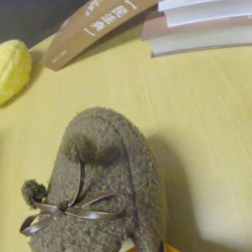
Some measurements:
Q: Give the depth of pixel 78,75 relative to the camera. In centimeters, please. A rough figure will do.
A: Looks like 40 centimeters.
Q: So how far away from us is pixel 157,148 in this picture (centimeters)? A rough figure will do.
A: Maybe 26 centimeters.
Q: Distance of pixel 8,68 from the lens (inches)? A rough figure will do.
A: Around 17 inches.
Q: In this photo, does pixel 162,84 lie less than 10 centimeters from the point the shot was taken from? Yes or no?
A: no
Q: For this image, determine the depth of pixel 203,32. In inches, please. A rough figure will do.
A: It's 11 inches away.
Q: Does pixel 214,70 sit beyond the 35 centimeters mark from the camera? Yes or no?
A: no
